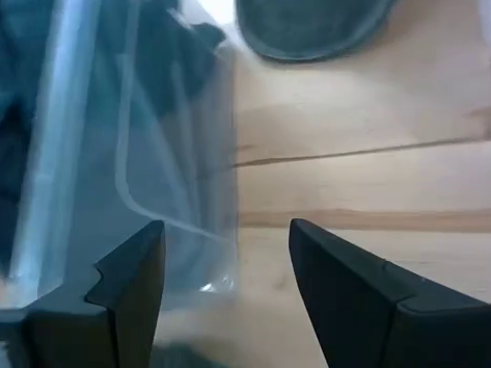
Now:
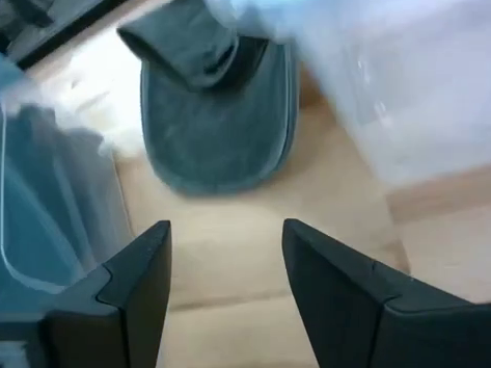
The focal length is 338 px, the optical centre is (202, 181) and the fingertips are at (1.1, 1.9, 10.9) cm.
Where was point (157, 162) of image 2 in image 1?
[244, 29]
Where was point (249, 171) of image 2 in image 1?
[340, 35]
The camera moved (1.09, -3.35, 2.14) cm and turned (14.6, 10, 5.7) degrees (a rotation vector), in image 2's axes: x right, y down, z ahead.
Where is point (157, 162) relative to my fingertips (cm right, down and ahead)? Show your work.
Same point in image 1: (244, 29)
Lens distortion: small
With the camera's turn undone = (244, 29) rotated by (-14.6, -10, -5.7) degrees = (174, 124)
Disparity in y = 124 - 162 = -38 px
Pixels from centre = 124 - 181 = -57 px
Depth = (focal length * move down - pixels from centre * move ahead) / disparity = (338 * (-3.35) - (-57) * 2.14) / (-38) = (-1132.3 - (-121.98)) / (-38) = -1010.32 / (-38) = 26.6 cm
Right of the camera = (x - centre x) * depth / focal length = (157 - 202) * 26.6 / 338 = -3.5 cm
Down from the camera = (y - centre y) * depth / focal length = (162 - 181) * 26.6 / 338 = -1.5 cm
Offset = (right, down, depth) - fingertips = (-3.5, -1.5, 26.6) - (1.1, 1.9, 10.9) = (-4.6, -3.4, 15.7) cm
Between the fingers? no
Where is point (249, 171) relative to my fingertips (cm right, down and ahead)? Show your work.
Same point in image 1: (340, 35)
Lens distortion: small
With the camera's turn undone = (340, 35) rotated by (-14.6, -10, -5.7) degrees = (259, 125)
Disparity in y = 125 - 171 = -46 px
Pixels from centre = 125 - 181 = -56 px
Depth = (focal length * move down - pixels from centre * move ahead) / disparity = (338 * (-3.35) - (-56) * 2.14) / (-46) = (-1132.3 - (-119.84)) / (-46) = -1012.46 / (-46) = 22.0 cm
Right of the camera = (x - centre x) * depth / focal length = (249 - 202) * 22.0 / 338 = 3.1 cm
Down from the camera = (y - centre y) * depth / focal length = (171 - 181) * 22.0 / 338 = -0.7 cm
Offset = (right, down, depth) - fingertips = (3.1, -0.7, 22.0) - (1.1, 1.9, 10.9) = (2.0, -2.6, 11.1) cm
Between the fingers? no
